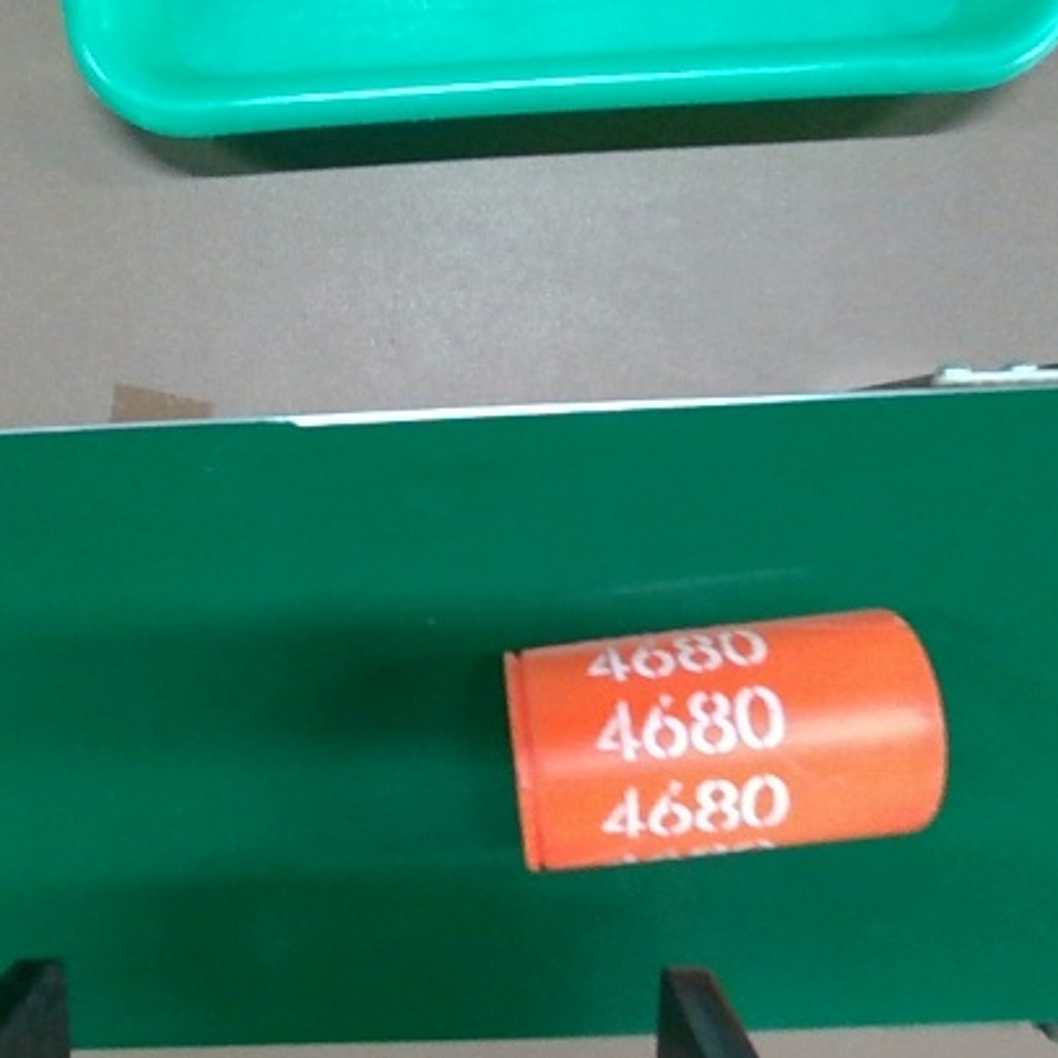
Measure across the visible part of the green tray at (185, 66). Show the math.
Actual size ≈ 23.4 cm
Edges: (81, 67), (1025, 67)
Size in pixels = 1025 − 81 = 944 px
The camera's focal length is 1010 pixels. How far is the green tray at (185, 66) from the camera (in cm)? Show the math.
Distance = focal length × actual size / size in pixels = 1010 × 23.4 / 944 = 25.0 cm
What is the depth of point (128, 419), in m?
0.29
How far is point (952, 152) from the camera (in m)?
0.27
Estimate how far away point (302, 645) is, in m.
0.23
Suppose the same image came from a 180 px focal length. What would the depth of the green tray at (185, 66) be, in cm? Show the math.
Distance = focal length × actual size / size in pixels = 180 × 23.4 / 944 = 4.5 cm
